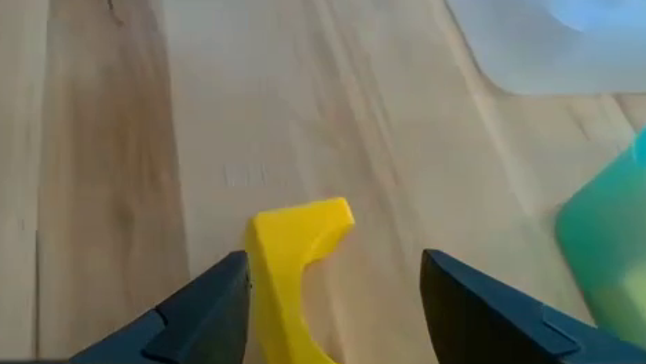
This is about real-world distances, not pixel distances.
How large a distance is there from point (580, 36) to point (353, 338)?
14.6 centimetres

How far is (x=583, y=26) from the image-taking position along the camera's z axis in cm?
17.7

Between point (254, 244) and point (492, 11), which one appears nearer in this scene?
point (254, 244)

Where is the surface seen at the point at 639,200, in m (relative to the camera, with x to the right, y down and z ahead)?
(0.102, 0.006, 0.149)

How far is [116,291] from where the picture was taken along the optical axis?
12.9 cm

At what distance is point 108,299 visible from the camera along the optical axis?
5.03 inches

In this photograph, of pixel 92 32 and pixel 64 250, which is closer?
pixel 64 250

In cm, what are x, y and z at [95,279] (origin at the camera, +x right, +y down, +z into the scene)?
(-6.8, 2.9, 12.9)

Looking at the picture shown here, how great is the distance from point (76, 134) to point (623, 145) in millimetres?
248

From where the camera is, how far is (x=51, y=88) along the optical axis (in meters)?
0.155

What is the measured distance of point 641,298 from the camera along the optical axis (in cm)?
15.3

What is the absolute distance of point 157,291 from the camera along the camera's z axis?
0.133 metres

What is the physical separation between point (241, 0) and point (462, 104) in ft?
0.365

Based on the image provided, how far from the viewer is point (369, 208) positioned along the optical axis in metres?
0.169

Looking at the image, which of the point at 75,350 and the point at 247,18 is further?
the point at 247,18

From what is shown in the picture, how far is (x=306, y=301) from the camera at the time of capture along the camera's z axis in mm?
145

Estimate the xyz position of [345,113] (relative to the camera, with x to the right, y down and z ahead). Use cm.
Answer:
(0.9, -2.8, 18.8)

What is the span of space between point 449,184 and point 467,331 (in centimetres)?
10.9

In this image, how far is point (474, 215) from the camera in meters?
0.181

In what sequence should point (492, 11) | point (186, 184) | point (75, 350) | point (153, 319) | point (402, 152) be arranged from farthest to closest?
point (492, 11) > point (402, 152) > point (186, 184) > point (75, 350) > point (153, 319)

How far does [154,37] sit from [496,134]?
15.4 centimetres

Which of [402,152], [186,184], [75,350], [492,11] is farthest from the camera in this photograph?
[492,11]
